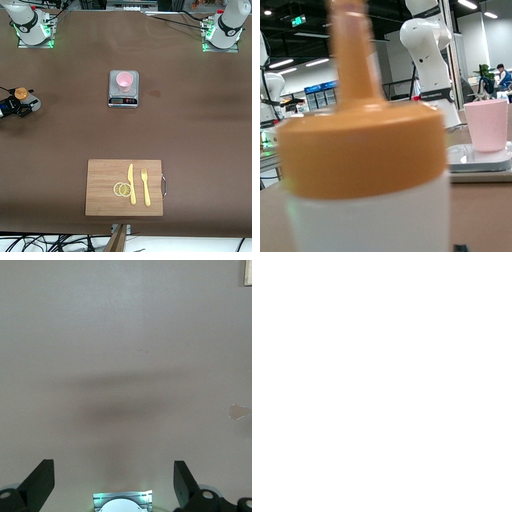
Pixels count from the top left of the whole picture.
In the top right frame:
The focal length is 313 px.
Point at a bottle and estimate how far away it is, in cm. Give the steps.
Location: (370, 234)
Edge pixels: (281, 162), (446, 152)
Size in pixels = sqrt((446 - 281)^2 + (162 - 152)^2) = 165 px
Physical size ≈ 5.1 cm
Distance from the camera = focal length * physical size / size in pixels = 313 * 5.1 / 165 = 9.7 cm
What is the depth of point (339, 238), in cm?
9.4
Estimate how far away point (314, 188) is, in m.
0.09
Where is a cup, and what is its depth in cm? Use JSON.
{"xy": [485, 124], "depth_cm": 51.4}
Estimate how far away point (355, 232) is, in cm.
9.4
